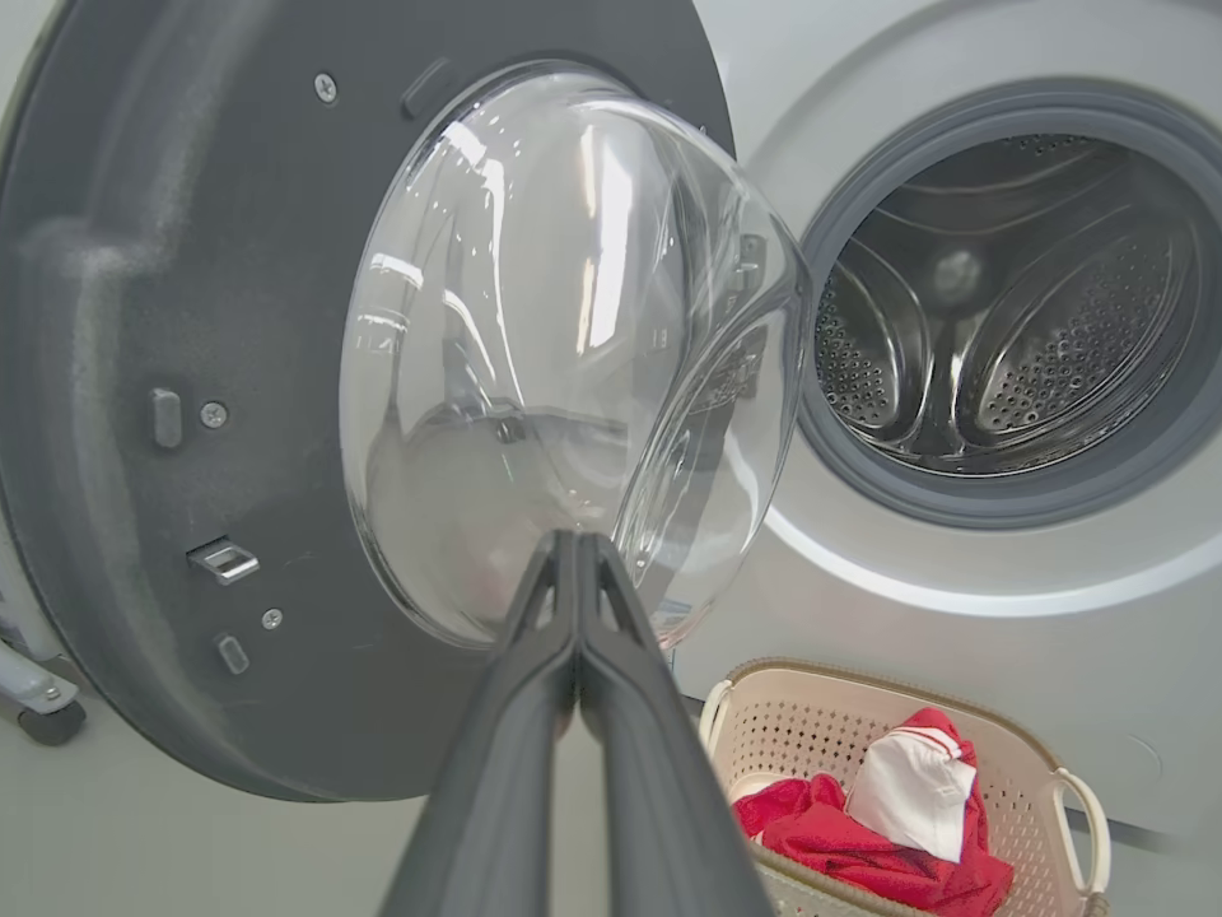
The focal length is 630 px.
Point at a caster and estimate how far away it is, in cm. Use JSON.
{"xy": [52, 727], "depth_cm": 69.8}
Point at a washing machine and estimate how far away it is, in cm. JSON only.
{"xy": [250, 583], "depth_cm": 20.1}
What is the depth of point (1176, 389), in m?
0.438
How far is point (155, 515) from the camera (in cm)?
17.4
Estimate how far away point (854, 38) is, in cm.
41.7
